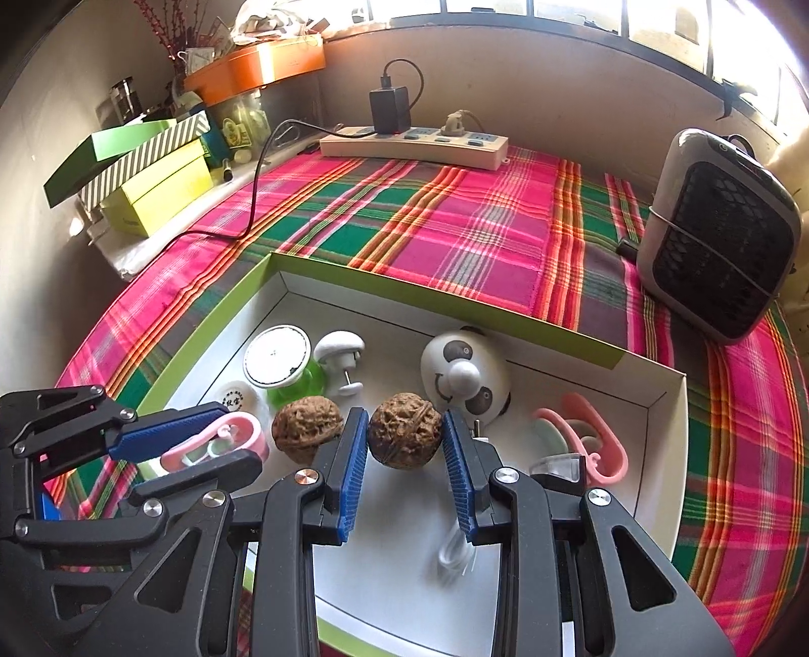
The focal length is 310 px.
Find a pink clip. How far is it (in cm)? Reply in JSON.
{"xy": [234, 432], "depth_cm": 11.2}
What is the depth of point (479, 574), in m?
0.10
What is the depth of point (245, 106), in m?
0.36
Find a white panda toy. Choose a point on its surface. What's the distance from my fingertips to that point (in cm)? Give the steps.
Where the fingertips would meet: pixel (404, 425), depth ~ 12.9 cm
White panda toy: pixel (464, 373), depth ~ 12.6 cm
Ahead = object depth - fingertip depth = 12.6 - 12.9 = -0.3 cm
Right of the fingertips ~ 2.5 cm
Down from the fingertips ~ -2.3 cm
Straight-line distance = sqrt(ahead**2 + right**2 + down**2) = sqrt((-0.3)**2 + 2.5**2 + (-2.3)**2) = 3.4 cm
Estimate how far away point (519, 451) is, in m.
0.13
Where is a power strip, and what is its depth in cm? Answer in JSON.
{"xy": [473, 149], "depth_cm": 29.6}
